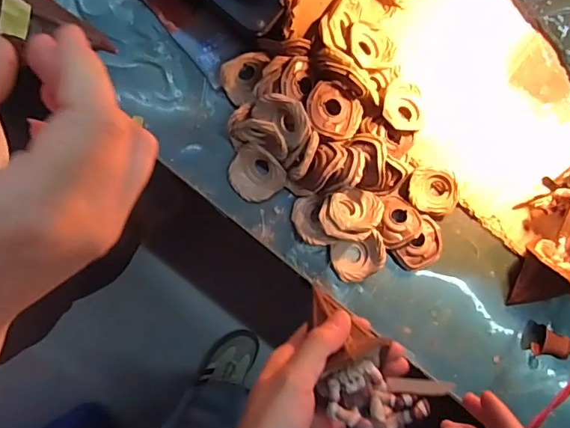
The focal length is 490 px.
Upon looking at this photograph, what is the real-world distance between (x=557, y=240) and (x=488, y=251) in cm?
6.5

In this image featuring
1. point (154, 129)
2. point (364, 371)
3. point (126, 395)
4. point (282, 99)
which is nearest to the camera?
point (364, 371)

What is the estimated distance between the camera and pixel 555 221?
0.442 meters

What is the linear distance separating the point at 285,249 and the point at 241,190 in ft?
0.226

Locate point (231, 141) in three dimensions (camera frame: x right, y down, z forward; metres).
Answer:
(-0.048, -0.068, 0.460)

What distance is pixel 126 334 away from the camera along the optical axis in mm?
1053

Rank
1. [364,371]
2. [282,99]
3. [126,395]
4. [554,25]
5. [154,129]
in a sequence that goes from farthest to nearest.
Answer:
[126,395] > [154,129] > [282,99] > [364,371] > [554,25]

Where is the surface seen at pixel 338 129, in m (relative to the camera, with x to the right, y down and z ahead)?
(0.050, -0.077, 0.437)

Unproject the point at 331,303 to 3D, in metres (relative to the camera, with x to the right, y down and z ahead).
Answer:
(0.033, 0.062, 0.341)

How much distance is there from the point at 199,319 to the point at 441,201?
752mm

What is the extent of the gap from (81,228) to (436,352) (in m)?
0.382

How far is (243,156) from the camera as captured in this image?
0.455 metres

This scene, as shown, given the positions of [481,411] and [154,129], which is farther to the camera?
[154,129]

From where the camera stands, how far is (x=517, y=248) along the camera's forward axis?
46.9 cm

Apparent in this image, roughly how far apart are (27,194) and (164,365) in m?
0.971

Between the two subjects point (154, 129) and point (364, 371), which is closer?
point (364, 371)

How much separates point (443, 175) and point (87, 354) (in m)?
0.844

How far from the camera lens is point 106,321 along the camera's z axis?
1.039m

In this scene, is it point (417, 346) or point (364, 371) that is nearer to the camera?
point (364, 371)

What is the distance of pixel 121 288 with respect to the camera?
104.9 centimetres

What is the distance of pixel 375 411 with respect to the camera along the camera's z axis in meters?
0.298

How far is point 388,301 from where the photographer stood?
466 mm

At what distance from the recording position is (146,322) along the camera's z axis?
1.066 meters
